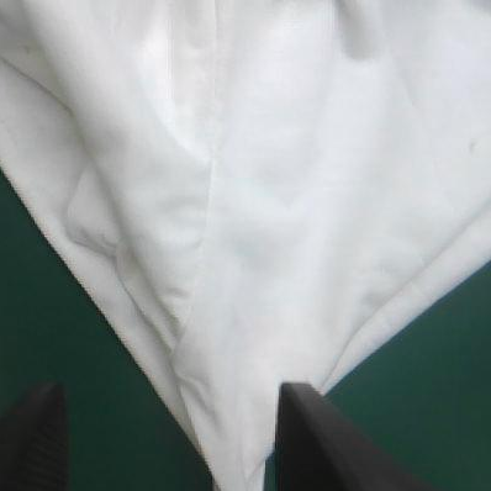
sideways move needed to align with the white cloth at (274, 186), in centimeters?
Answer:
Right 4.2 cm
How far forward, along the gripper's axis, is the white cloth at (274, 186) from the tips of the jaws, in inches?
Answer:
Approx. 5.6 in
